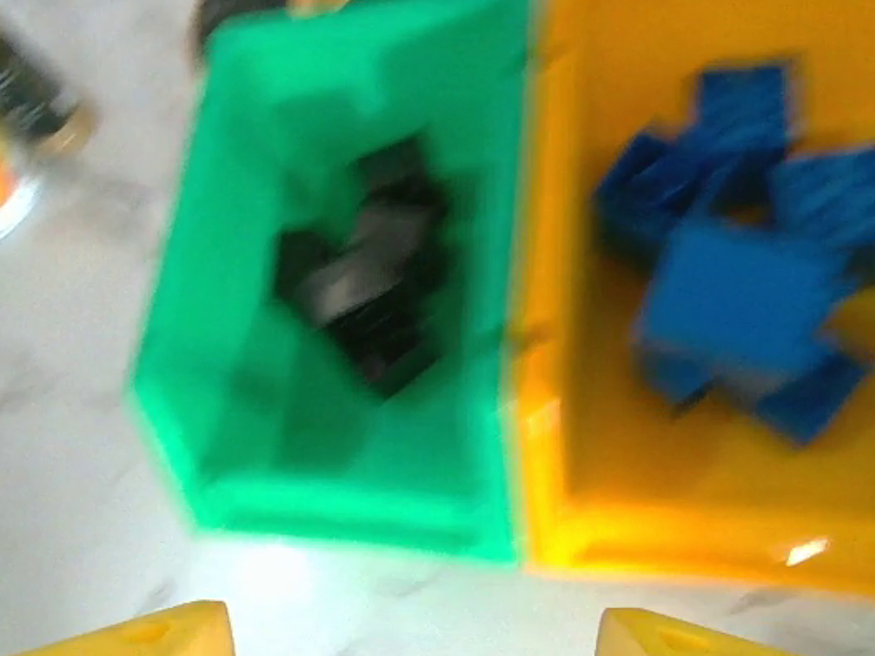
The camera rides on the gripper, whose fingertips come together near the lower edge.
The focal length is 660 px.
1. Please report the distance between the lens and the smooth blue block seen at <741, 298>. No need to be exact.
Approximately 0.17 m.
2. is the smooth blue block seen at <741, 298> more right than the gripper fingers
Return a boolean.
True
3. Ignoring left-right and up-down, how far ahead of the fingers along the approach axis is the blue lego seen at <849, 200>? No need to be exact.
Approximately 0.12 m.
4. How far does the orange bin seen at <620, 457> lie from the point of view of this shot? No need to be exact.
Approximately 0.22 m.
5. Give me the side offset to the orange bin seen at <620, 457>, measured from the fingertips. No need to be exact.
Right by 0.07 m.
6. Is the blue lego seen at <849, 200> left or right of the robot hand?
Right.
7. Quick one: in the hand's frame, is the blue lego seen at <849, 200> up or down from the tool line, and how far? No need to be exact.
Up by 0.04 m.
